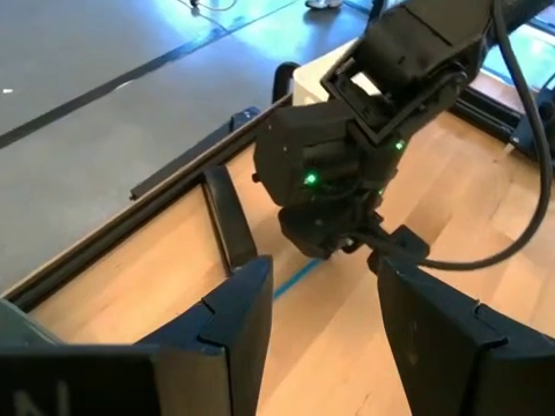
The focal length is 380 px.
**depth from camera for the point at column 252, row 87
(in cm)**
roughly 201.2 cm

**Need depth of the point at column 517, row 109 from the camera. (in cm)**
roughly 65.9 cm

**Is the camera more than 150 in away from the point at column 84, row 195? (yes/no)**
no

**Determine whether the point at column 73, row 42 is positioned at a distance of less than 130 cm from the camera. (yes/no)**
no

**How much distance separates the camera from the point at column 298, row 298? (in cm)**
roughly 42.5 cm

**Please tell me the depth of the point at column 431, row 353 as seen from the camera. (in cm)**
roughly 7.0 cm

